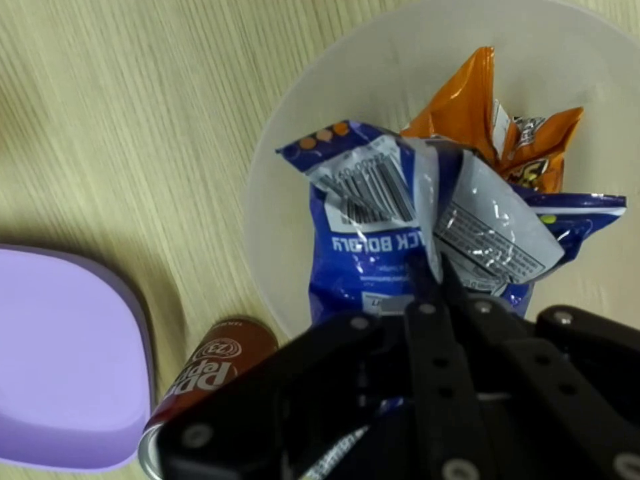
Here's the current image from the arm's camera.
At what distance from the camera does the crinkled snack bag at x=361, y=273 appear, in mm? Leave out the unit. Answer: 158
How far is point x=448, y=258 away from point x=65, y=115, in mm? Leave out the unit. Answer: 271
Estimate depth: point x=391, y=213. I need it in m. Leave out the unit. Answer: 0.151
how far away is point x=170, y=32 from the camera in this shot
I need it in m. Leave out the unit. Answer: 0.286
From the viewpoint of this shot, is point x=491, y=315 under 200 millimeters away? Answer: Yes
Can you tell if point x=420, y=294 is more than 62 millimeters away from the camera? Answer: Yes
